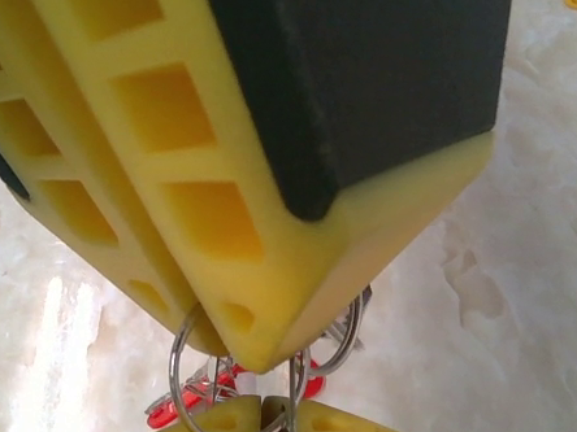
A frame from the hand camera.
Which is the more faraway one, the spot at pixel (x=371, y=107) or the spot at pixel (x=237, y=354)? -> I think the spot at pixel (x=237, y=354).
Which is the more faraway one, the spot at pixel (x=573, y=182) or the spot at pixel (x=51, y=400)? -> I think the spot at pixel (x=573, y=182).
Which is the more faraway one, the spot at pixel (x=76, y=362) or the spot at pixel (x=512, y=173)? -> I think the spot at pixel (x=512, y=173).
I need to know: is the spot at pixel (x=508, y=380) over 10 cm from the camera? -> yep
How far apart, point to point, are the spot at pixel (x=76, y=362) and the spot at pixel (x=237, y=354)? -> The distance is about 20 cm.
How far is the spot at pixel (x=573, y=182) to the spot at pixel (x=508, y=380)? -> ~14 cm
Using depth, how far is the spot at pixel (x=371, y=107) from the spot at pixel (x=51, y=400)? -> Looks like 24 cm.
